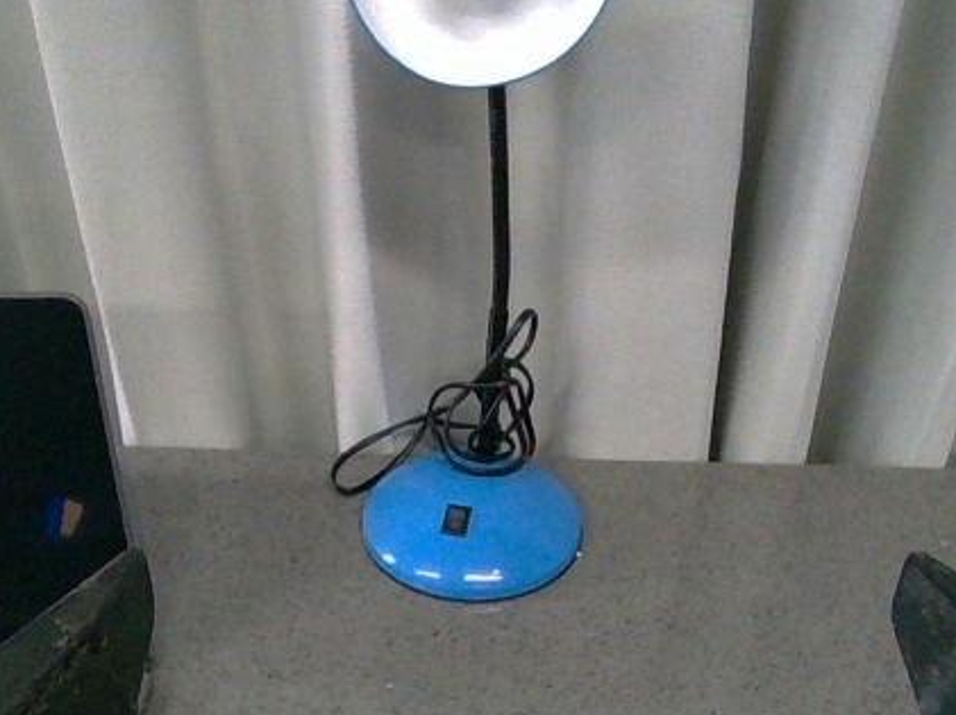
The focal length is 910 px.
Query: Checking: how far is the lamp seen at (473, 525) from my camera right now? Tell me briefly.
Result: About 53.8 centimetres from the camera.
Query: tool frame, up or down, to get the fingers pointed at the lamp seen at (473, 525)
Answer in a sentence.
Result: You'd move down.
